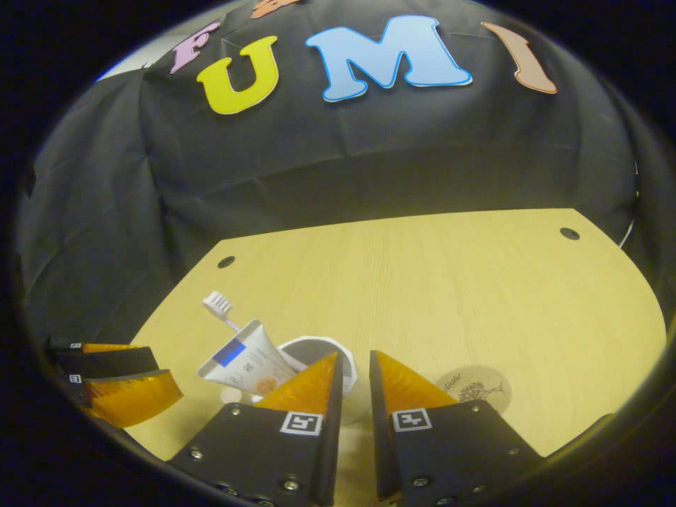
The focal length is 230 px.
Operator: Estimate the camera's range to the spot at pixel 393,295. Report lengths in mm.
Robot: 305 millimetres
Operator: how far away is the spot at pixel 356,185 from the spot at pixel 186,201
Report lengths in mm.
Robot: 627 millimetres
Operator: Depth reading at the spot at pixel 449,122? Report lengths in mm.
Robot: 378 millimetres
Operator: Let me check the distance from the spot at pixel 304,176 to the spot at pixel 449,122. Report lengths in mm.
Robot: 378 millimetres
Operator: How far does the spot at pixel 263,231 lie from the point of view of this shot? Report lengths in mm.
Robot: 728 millimetres
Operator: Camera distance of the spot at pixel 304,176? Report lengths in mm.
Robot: 566 millimetres
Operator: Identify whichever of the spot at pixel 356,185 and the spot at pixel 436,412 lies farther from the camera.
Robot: The spot at pixel 356,185
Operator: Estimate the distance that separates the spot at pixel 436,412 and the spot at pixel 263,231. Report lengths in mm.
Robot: 737 millimetres
